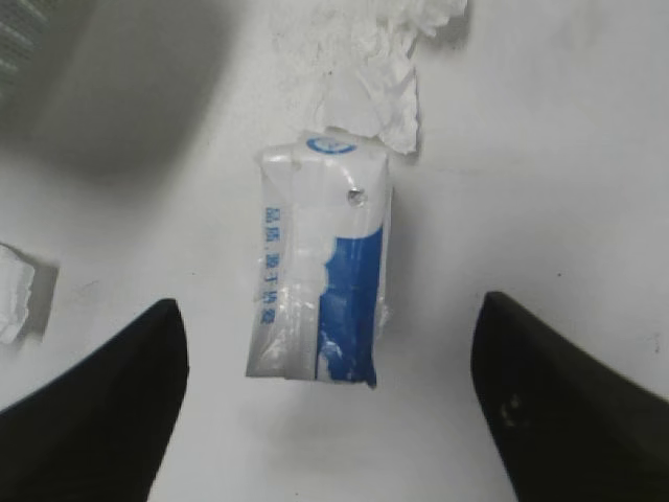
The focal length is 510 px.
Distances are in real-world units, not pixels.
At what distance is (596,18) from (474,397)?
0.579 feet

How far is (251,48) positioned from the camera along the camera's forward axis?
0.238 m

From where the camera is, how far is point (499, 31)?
227mm

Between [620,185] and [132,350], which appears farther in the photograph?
[620,185]

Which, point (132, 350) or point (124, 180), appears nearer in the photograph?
point (132, 350)

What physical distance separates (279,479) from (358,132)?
17.0cm

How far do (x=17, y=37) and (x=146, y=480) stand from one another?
0.158m

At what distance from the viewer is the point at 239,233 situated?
0.243 metres

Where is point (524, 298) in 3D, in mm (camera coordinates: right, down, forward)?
(85, 30, 233)

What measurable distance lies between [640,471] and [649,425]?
1.1 cm

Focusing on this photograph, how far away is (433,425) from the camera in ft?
0.790

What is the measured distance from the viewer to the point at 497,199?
0.759ft

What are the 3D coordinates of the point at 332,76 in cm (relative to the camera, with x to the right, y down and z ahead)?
(-0.2, -7.0, 23.2)

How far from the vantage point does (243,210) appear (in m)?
0.242

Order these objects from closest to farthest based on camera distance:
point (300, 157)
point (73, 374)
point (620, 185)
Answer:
point (73, 374)
point (300, 157)
point (620, 185)

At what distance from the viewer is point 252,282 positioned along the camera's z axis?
24.4 cm

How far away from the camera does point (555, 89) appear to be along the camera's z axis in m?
0.227

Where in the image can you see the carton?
(318, 277)
